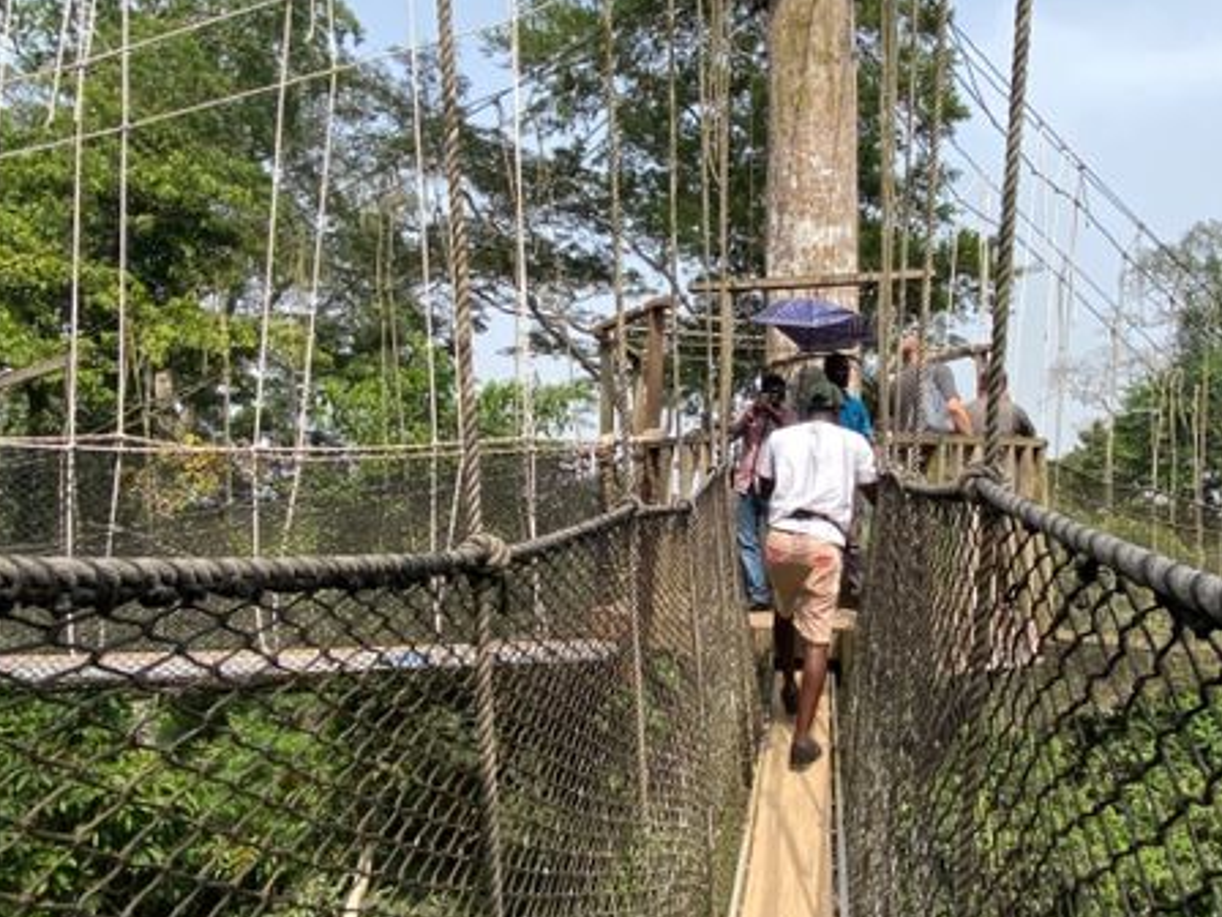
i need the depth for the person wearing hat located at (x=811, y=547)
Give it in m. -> 4.67 meters
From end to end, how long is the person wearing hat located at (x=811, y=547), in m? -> 1.59 meters
